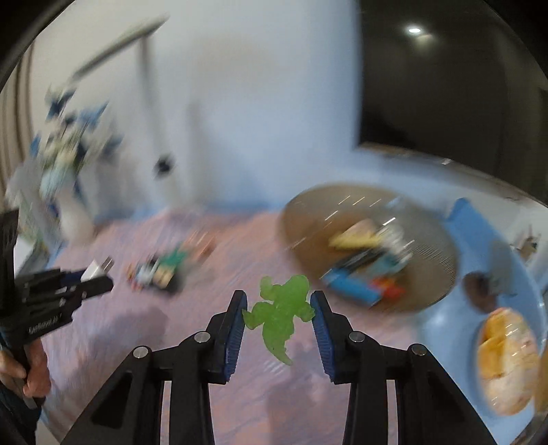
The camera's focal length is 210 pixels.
How far does the camera sit from the bowl @ (435,240)? Roughly is fine. -> 26 centimeters
distance from camera to the surface at (136,159)? Roughly is fine. -> 41 centimeters
Does the camera see the green toy @ (281,313) at a greater distance than the surface at (251,301)? -> Nope
How much distance separates the camera from the surface at (207,345)? Roughly is fine. -> 7 centimeters
